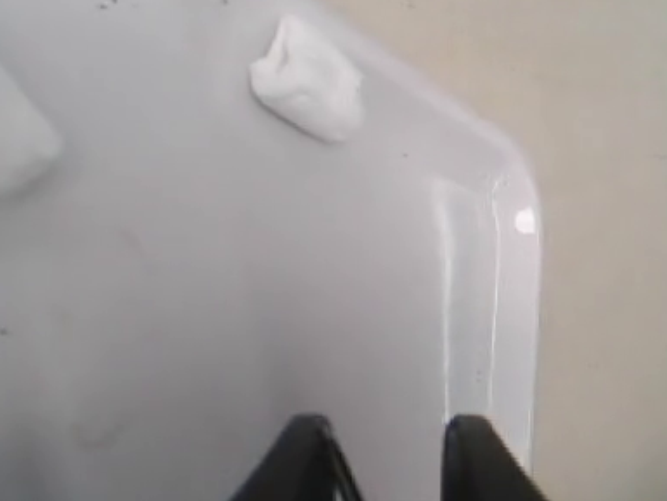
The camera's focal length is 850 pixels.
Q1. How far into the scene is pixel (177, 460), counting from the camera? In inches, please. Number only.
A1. 7

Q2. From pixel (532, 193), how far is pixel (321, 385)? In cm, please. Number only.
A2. 11

